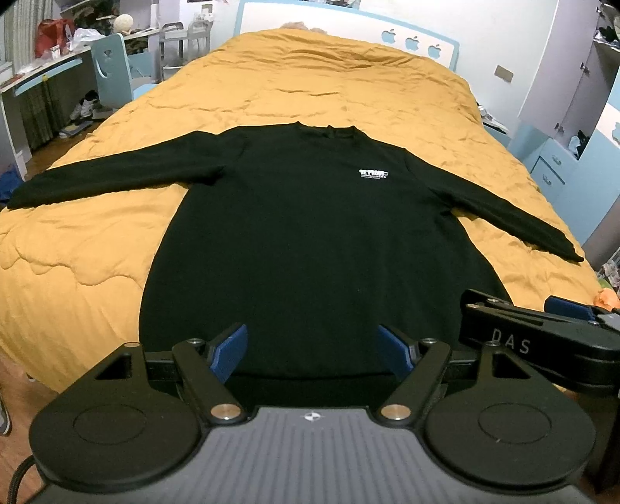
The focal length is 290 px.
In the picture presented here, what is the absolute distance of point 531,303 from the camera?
397mm

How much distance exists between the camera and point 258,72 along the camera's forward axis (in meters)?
1.163

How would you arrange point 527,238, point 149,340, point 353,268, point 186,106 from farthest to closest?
point 186,106, point 527,238, point 353,268, point 149,340

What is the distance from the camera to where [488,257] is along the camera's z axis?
47.0 cm

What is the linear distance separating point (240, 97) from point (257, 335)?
2.980 ft

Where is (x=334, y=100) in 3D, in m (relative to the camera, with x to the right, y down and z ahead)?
(0.085, -0.608, 1.011)

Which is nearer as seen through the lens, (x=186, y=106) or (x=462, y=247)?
(x=462, y=247)

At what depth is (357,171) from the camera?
2.014ft

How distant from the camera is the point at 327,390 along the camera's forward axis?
0.283 metres

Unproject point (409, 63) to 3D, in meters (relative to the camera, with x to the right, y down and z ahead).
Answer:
(0.585, -1.182, 1.416)

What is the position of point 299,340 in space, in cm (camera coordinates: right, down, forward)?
(-1.5, 9.1, 31.3)

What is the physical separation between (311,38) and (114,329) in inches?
69.05

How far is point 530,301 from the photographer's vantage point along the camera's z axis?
0.401m

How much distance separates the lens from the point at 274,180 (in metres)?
0.529

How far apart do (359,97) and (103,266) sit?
115.7 cm

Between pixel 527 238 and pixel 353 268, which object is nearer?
pixel 353 268

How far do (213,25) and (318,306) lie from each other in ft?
7.288

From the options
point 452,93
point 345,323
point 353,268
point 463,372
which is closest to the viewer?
point 463,372

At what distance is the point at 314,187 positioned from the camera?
53.5cm

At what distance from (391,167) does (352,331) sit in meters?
0.462

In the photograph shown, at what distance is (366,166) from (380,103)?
2.184 ft

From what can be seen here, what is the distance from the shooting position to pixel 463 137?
3.163ft

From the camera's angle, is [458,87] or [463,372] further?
[458,87]
